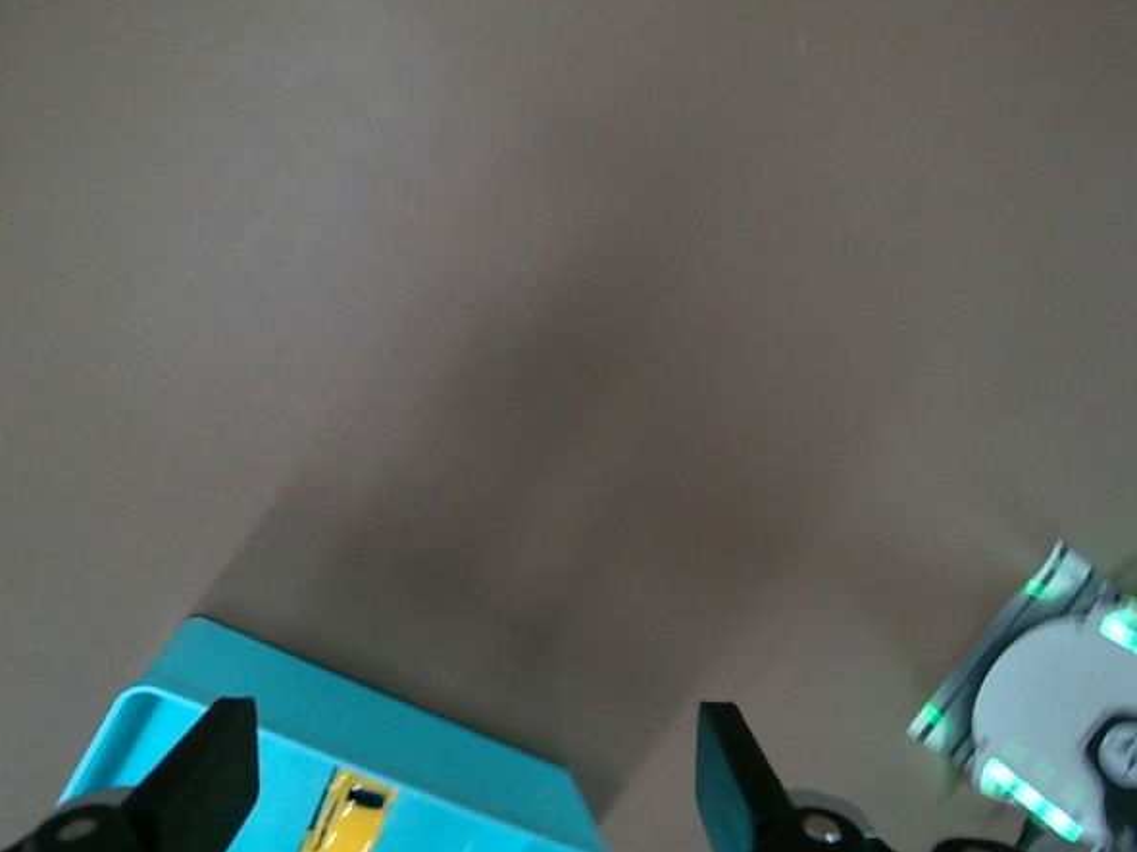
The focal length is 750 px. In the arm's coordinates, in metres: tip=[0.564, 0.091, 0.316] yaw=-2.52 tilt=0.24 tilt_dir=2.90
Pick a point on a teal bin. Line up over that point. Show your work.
Teal bin: at (485, 814)
Spot straight below the gripper: (428, 398)
Error right in the image: about 0.016 m
Error up in the image: about -0.229 m
Image right, in the arm's axes = (cos(yaw), sin(yaw)) = (cos(-2.52), sin(-2.52)) = (-0.813, -0.582)
Image up, in the arm's axes = (-sin(yaw), cos(yaw)) = (0.582, -0.813)
Move = error right * image right + error up * image up = 0.016 * (-0.813, -0.582) + (-0.229) * (0.582, -0.813) = (-0.146, 0.177) m
Target = tip + move = (0.564, 0.091) + (-0.146, 0.177) = (0.418, 0.268) m
Distance to move = sqrt((-0.146)^2 + 0.177^2) = 0.229 m
Lined up to begin with (within 0.02 m)? 0.229 >= 0.02, so no
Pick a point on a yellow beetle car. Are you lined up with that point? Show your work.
Yellow beetle car: at (339, 843)
Spot straight below the gripper: (428, 398)
Error right in the image: about -0.080 m
Error up in the image: about -0.295 m
Image right, in the arm's axes = (cos(yaw), sin(yaw)) = (cos(-2.52), sin(-2.52)) = (-0.813, -0.582)
Image up, in the arm's axes = (-sin(yaw), cos(yaw)) = (0.582, -0.813)
Move = error right * image right + error up * image up = -0.080 * (-0.813, -0.582) + (-0.295) * (0.582, -0.813) = (-0.107, 0.286) m
Target = tip + move = (0.564, 0.091) + (-0.107, 0.286) = (0.457, 0.377) m
Distance to move = sqrt((-0.107)^2 + 0.286^2) = 0.305 m
Lined up (within 0.02 m)? 0.305 >= 0.02, so no
